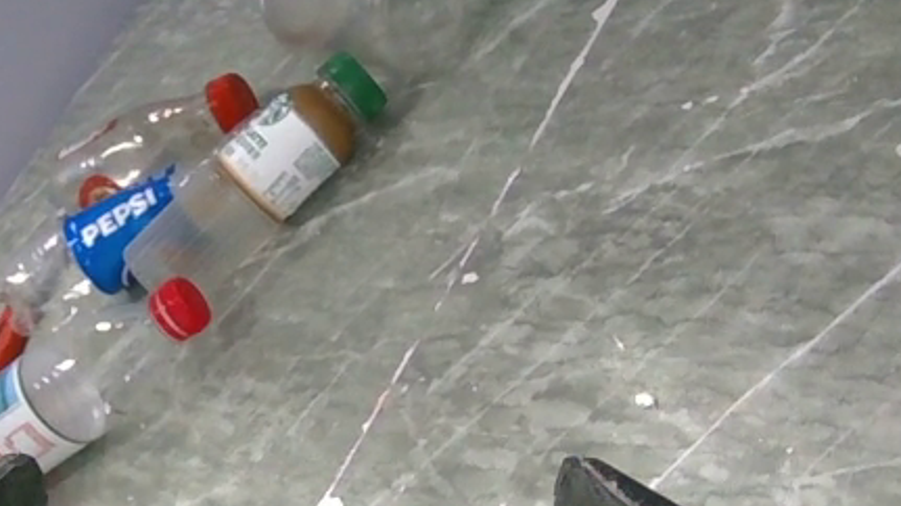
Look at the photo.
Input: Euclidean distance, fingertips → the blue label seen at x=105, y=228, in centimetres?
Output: 43.3 cm
